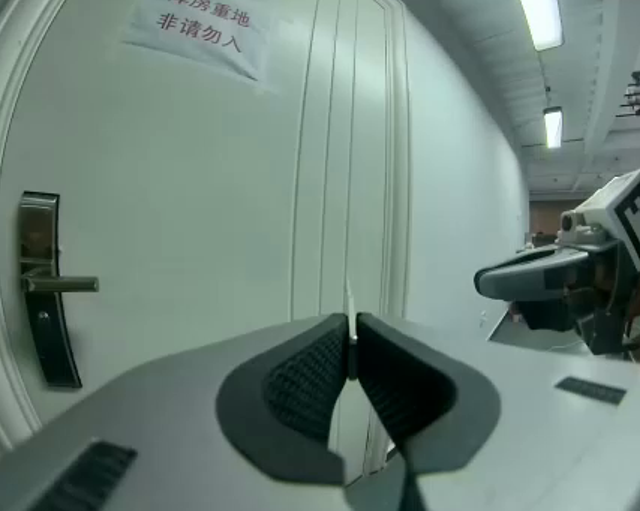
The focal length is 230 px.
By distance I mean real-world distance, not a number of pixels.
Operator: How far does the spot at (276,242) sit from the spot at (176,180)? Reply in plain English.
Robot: About 0.233 m apart.
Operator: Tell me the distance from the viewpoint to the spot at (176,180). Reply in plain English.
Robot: 0.359 m from the camera.
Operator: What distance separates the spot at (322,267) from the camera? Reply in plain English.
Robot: The spot at (322,267) sits about 0.573 m away.
